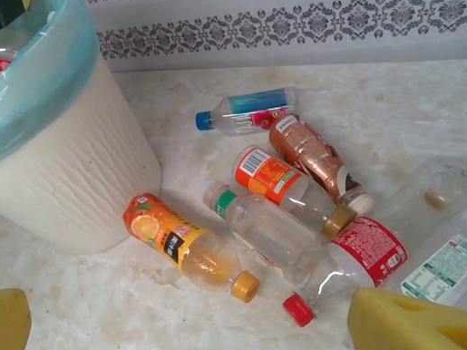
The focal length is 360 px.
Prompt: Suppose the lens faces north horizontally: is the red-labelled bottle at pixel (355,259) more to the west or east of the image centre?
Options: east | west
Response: east

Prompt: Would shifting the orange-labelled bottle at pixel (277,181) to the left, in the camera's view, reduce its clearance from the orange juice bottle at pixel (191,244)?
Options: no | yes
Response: yes

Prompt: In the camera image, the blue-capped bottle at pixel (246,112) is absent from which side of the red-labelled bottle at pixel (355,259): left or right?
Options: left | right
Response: right

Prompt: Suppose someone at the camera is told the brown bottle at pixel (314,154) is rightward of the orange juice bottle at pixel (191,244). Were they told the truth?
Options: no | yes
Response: yes

